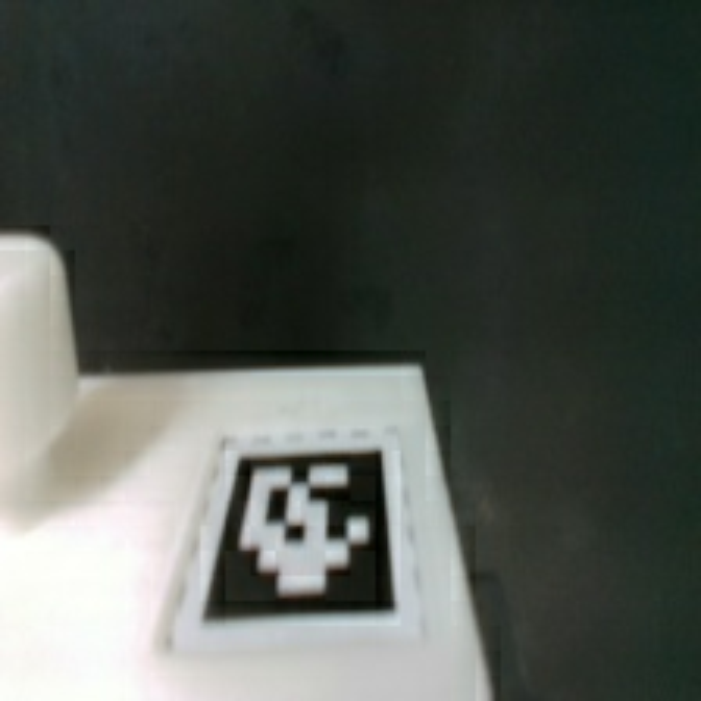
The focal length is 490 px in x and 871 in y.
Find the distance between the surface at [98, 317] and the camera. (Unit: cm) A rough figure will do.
13
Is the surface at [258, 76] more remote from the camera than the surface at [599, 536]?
no
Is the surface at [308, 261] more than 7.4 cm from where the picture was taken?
yes
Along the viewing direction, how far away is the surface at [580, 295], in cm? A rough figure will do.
13
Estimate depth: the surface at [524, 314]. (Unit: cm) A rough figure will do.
13
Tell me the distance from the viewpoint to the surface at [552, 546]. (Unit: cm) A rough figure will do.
15
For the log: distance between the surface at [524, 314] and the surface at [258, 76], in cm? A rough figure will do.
8
